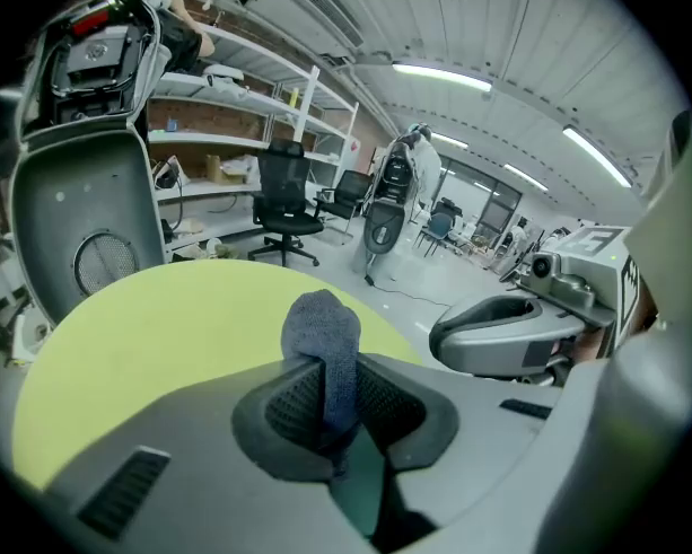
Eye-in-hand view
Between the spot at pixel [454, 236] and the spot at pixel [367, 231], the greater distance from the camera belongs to the spot at pixel [454, 236].
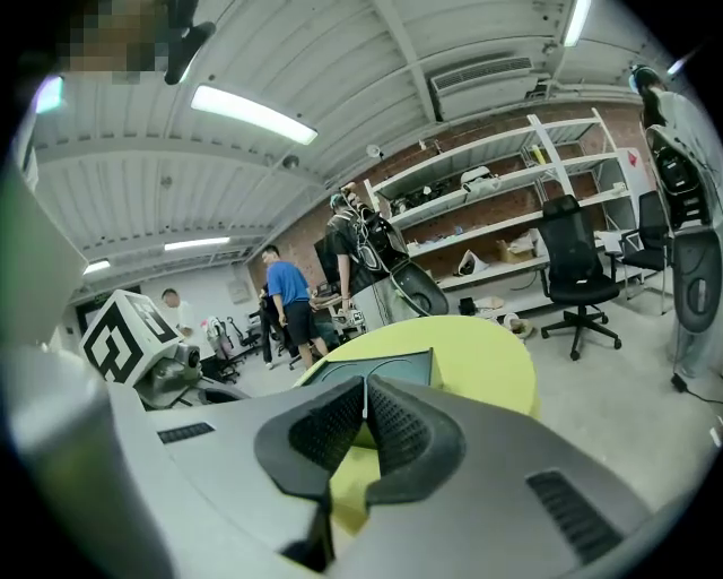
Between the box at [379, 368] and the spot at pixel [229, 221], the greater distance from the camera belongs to the spot at pixel [229, 221].
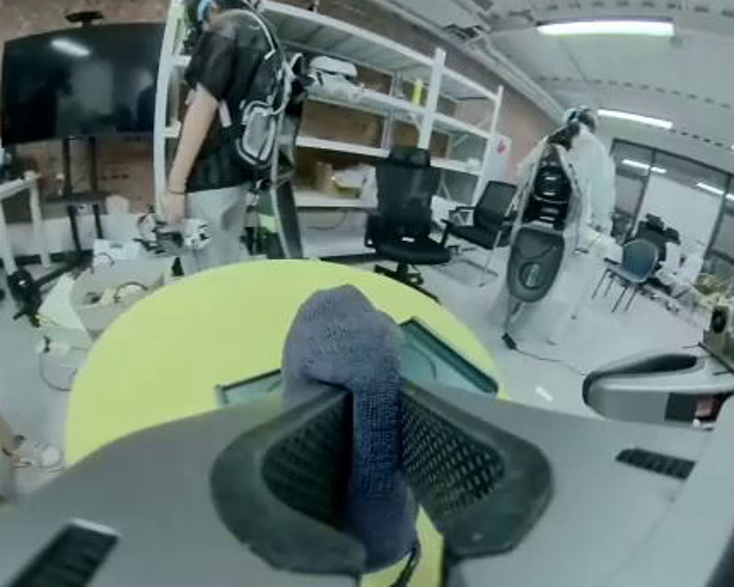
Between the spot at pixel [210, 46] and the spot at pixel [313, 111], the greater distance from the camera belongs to the spot at pixel [313, 111].
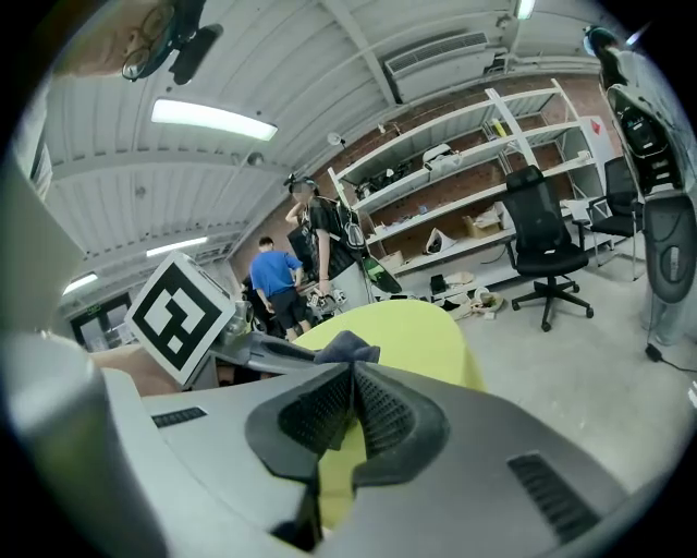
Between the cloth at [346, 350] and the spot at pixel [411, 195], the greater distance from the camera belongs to the spot at pixel [411, 195].
